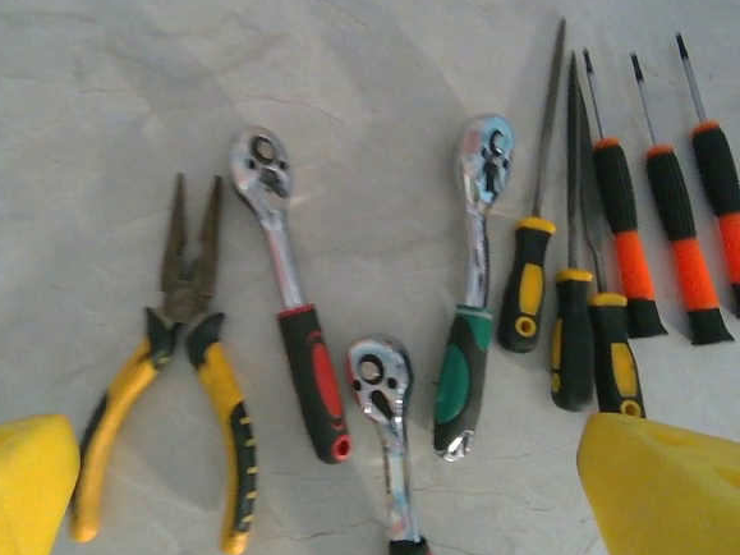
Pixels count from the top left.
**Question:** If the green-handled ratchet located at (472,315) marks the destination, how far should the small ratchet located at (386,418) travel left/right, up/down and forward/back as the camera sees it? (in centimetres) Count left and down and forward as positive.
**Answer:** -3.7, -4.2, 0.6

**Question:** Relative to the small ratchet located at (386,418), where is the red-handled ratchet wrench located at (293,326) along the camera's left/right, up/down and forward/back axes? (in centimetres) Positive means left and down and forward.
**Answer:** 3.9, -3.7, 0.6

